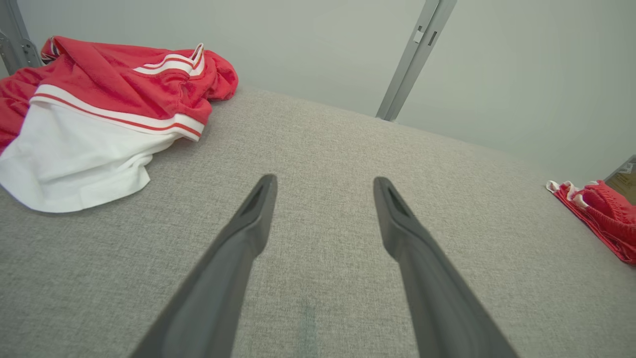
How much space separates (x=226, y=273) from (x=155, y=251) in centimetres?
12.5

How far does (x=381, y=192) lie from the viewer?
3.73 inches

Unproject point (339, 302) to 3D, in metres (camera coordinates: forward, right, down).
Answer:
(0.162, 0.014, 0.088)

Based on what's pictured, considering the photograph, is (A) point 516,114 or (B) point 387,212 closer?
(B) point 387,212

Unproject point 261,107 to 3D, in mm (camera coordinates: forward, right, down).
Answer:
(328, -77, -87)

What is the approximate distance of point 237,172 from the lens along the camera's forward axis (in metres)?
0.220

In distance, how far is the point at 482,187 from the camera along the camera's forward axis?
1.025 feet

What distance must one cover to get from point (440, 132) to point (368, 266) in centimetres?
71.3

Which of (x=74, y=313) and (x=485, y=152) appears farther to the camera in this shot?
(x=485, y=152)

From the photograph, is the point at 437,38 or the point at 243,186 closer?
the point at 243,186

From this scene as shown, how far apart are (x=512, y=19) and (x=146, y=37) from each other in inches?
35.39

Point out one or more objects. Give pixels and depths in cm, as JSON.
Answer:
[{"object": "jersey", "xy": [104, 109], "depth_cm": 20.3}]

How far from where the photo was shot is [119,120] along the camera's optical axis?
0.201m

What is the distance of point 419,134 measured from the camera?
410 millimetres

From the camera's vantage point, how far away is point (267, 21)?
0.566 meters

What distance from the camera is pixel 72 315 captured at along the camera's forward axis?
12.1cm

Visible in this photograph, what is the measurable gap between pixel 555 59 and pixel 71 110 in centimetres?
99.2

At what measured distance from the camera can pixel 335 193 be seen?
0.231 metres
